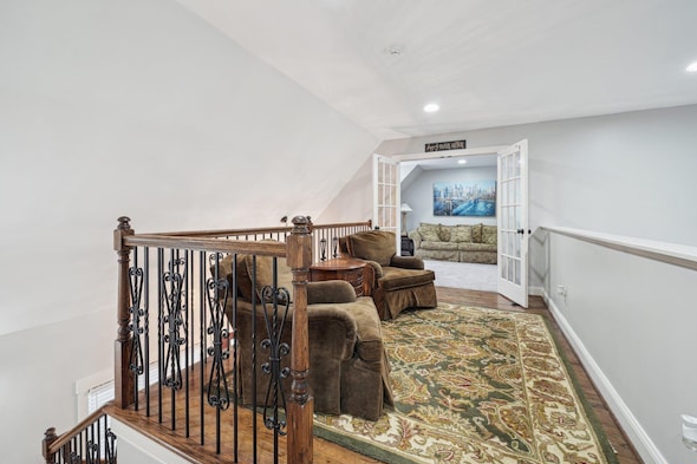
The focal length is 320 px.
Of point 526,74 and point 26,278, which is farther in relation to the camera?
point 526,74

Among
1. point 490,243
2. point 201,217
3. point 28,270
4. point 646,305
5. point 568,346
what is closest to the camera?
point 646,305

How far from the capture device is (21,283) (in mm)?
2490

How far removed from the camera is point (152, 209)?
2970 mm

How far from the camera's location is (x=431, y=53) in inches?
100.0

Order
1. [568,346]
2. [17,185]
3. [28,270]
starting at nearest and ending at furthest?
[17,185] → [28,270] → [568,346]

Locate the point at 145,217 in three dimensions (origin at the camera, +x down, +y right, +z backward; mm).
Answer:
(-137, -1954, -2967)

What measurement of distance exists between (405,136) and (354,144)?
3.01 feet

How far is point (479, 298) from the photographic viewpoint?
14.8 feet

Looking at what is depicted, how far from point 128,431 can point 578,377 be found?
2956 millimetres

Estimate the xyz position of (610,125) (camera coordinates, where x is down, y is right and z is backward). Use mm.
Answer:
(-1349, 3304, -4157)

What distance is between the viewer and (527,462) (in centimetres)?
155

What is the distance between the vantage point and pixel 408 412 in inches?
74.9

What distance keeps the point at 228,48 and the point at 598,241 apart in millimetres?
3037

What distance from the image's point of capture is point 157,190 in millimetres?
2847

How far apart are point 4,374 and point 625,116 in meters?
7.24

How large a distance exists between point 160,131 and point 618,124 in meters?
5.18

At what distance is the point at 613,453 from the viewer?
1.63m

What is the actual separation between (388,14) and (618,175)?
3.83 metres

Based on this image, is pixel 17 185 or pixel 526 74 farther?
pixel 526 74

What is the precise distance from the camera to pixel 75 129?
2.01 m

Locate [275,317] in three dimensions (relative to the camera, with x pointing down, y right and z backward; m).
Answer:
(0.34, -0.29, -1.26)
